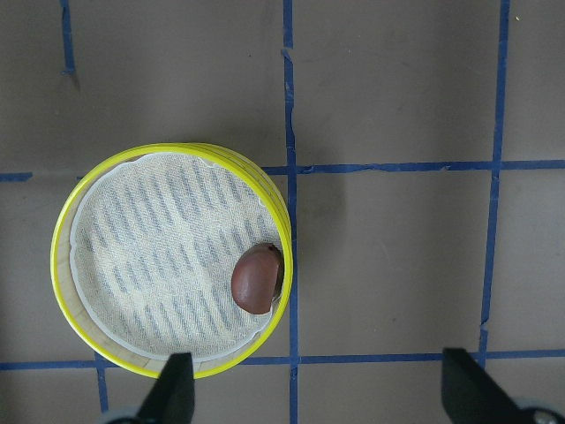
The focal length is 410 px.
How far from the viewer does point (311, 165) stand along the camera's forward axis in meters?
0.474

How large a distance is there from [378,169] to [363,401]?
11.82 inches

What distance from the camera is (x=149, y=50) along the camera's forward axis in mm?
452

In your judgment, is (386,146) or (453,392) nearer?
(453,392)

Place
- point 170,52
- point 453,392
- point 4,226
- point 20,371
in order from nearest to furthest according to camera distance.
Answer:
point 453,392
point 170,52
point 4,226
point 20,371

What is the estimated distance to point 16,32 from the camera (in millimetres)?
448

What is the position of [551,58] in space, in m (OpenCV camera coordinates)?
(0.296, -0.169, 0.455)

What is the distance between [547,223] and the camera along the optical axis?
487 millimetres

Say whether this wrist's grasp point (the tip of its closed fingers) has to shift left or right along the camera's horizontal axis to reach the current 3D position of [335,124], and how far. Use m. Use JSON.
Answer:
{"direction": "right", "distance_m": 0.043}

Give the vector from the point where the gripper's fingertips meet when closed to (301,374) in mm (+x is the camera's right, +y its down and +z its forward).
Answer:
(7, 151, 361)

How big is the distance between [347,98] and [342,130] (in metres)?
0.036

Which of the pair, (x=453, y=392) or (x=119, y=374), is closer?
(x=453, y=392)

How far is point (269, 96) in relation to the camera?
0.461m

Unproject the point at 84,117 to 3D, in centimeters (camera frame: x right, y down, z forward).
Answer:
(-23.2, -10.5, 46.4)

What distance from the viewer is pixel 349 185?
0.479 m

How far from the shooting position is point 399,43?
0.451 meters

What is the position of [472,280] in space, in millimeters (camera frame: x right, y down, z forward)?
(227, 87, 500)

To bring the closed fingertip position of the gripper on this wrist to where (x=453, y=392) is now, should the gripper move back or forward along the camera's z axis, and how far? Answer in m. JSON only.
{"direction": "back", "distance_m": 0.023}

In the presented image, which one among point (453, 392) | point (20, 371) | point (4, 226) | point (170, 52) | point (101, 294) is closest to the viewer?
point (453, 392)

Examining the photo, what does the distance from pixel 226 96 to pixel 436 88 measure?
0.237 metres

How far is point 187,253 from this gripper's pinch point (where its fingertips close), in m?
0.274

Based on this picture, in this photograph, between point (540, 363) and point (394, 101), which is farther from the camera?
point (540, 363)

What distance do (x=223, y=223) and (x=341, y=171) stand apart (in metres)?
0.156

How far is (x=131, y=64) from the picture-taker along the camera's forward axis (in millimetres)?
454

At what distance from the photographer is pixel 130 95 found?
1.510 feet

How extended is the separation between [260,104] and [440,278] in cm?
30.0

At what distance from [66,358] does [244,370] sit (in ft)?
0.741
